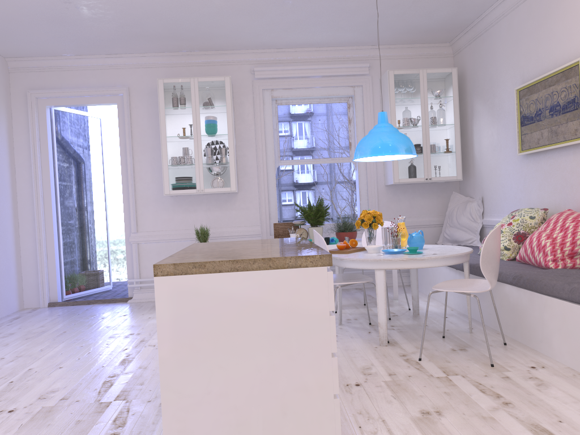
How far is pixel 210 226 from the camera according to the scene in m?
6.07

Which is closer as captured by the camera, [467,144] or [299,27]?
[299,27]

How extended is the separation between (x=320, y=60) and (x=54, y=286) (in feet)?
13.8

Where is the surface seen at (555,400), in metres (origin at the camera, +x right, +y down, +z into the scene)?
(1.31, 0.91, 2.48)

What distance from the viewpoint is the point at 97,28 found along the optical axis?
5067 mm

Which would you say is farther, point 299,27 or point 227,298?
point 299,27

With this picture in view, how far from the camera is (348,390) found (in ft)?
9.07

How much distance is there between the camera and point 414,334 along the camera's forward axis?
12.7 feet

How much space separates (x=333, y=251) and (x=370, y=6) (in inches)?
98.0

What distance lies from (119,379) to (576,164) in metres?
3.71

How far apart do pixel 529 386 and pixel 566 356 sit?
45 cm

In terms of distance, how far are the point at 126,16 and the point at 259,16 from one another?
1267 millimetres

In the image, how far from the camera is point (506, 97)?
4.99 m

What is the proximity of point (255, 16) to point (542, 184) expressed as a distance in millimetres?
3129

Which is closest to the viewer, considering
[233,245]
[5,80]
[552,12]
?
[233,245]

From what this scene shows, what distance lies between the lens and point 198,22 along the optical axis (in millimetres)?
5060

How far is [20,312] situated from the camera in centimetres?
570

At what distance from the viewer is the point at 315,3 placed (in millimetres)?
4720

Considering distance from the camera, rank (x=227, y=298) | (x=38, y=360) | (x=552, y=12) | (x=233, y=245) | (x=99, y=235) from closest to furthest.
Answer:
(x=227, y=298), (x=233, y=245), (x=38, y=360), (x=552, y=12), (x=99, y=235)

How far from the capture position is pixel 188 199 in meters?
6.05

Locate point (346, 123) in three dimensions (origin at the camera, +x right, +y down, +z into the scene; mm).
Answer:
(714, -1176, 6301)

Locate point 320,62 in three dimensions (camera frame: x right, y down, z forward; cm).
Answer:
(37, -189, 612)

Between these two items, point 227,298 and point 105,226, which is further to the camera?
point 105,226
